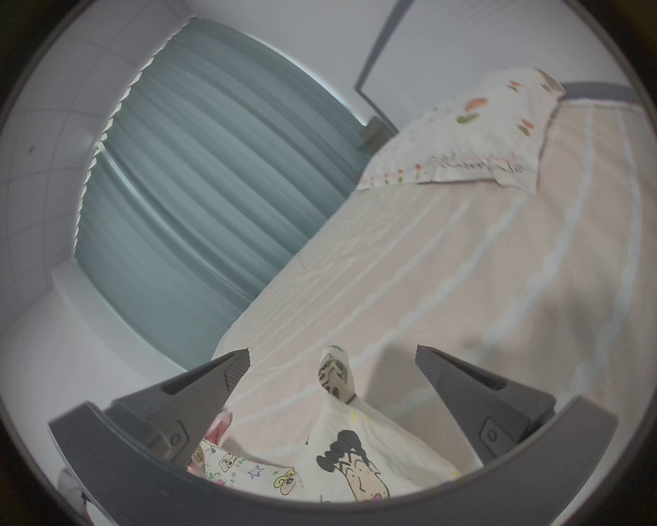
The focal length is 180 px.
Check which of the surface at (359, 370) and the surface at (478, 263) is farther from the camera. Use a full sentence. Of the surface at (359, 370) and the surface at (478, 263), the more distant from the viewpoint is the surface at (359, 370).
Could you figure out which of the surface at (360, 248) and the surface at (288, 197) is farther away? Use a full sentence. For the surface at (360, 248) versus the surface at (288, 197), the deeper object is the surface at (288, 197).
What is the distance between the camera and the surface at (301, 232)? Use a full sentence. The surface at (301, 232) lies at roughly 1328 mm from the camera.
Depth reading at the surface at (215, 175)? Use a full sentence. The distance between the lens and the surface at (215, 175) is 1098 mm.
